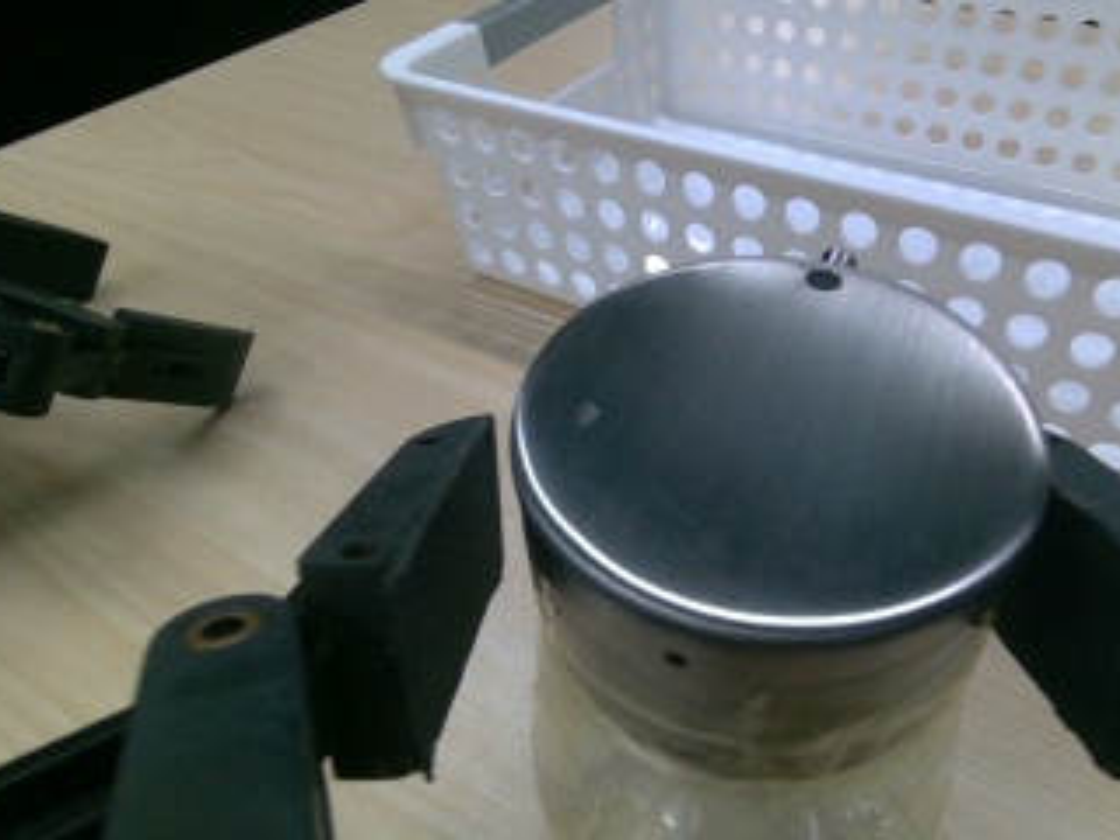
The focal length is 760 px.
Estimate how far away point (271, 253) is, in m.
0.29
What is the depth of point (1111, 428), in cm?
17.9
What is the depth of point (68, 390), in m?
0.18
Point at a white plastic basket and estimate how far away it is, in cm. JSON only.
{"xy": [1055, 152], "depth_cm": 29.0}
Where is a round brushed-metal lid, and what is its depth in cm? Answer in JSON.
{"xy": [782, 446], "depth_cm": 6.2}
